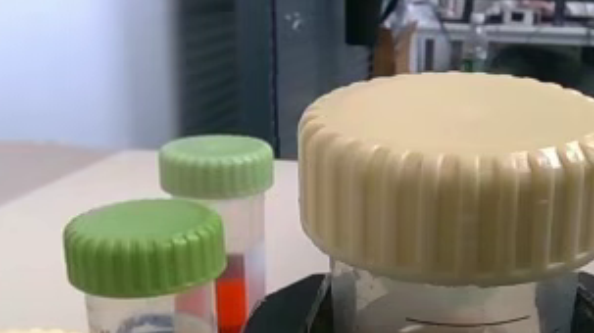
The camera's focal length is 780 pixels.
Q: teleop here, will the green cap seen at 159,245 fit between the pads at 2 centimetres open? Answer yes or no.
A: no
